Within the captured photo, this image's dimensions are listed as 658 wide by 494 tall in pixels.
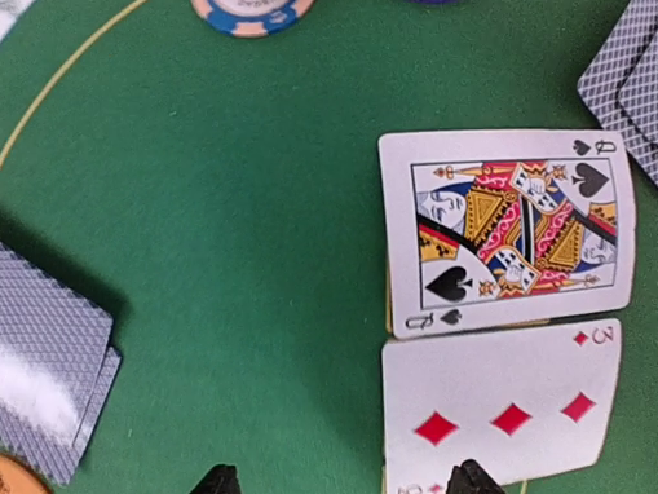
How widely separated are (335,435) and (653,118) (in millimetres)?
153

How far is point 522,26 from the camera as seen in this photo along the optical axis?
122mm

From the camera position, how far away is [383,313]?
130 mm

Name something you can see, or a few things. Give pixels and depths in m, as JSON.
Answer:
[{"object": "mat", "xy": [246, 210], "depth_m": 0.126}]

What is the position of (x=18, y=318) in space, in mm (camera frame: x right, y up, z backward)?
(-104, -23, -121)

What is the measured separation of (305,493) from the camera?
0.443 feet

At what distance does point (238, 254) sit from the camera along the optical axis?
0.128 metres

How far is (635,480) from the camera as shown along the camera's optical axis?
0.138 m

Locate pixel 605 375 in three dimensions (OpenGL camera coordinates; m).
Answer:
(0.097, -0.045, -0.129)

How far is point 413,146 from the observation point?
0.406 feet

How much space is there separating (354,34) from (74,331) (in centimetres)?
12.6

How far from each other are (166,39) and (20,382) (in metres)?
0.127

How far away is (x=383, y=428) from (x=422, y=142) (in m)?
0.090

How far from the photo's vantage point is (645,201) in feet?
0.417

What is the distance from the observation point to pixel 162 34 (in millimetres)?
121
